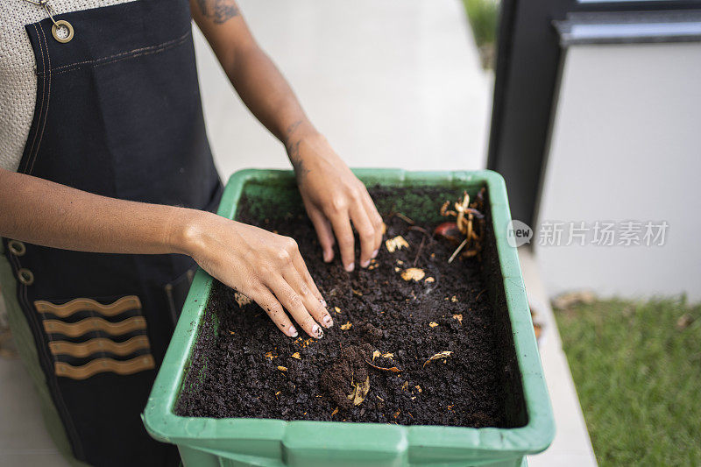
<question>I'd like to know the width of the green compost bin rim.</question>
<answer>around 36.7 cm</answer>
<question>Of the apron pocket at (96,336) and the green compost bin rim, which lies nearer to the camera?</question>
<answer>the green compost bin rim</answer>
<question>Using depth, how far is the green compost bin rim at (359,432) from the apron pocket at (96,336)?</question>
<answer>around 53.1 cm</answer>
